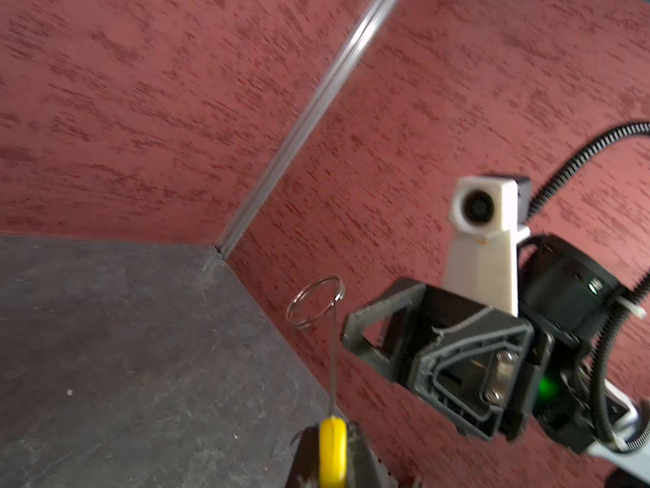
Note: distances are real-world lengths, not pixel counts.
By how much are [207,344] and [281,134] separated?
0.509 metres

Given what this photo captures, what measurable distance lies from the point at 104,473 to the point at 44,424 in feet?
0.277

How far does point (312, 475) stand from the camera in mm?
73

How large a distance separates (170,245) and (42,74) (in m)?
0.407

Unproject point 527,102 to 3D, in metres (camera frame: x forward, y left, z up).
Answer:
(0.679, -0.406, 0.264)

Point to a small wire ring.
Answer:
(317, 301)

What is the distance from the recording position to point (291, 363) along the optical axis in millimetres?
767

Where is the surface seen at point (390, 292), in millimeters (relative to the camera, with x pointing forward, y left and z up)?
(213, -41, -29)

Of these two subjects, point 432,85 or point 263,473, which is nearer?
point 263,473

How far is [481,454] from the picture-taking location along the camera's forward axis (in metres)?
0.689

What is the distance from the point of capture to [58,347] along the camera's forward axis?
45.8 cm

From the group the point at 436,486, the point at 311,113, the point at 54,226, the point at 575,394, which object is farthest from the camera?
the point at 311,113

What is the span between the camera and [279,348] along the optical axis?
77.8 centimetres

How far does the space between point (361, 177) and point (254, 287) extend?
40.9 centimetres

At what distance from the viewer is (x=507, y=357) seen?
18.3 cm

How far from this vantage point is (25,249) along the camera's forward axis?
0.542 meters

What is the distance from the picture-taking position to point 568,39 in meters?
0.653

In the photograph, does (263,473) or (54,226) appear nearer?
(263,473)
